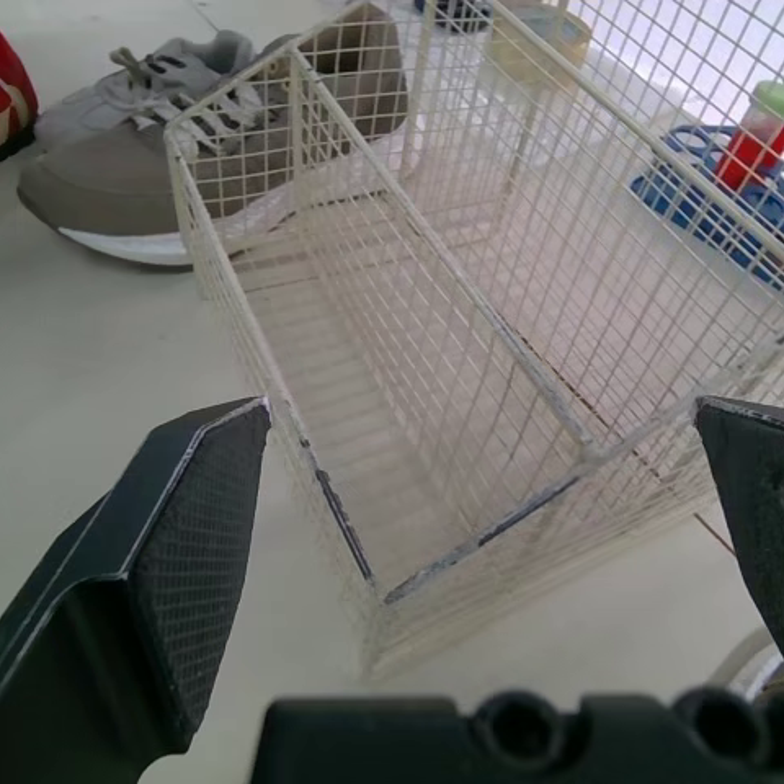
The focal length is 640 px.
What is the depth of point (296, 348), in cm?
36.1
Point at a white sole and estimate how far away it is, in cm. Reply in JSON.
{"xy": [239, 229], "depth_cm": 38.4}
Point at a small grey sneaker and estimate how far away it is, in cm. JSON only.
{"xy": [182, 66], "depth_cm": 41.5}
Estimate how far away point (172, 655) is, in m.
0.065
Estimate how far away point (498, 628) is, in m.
0.275
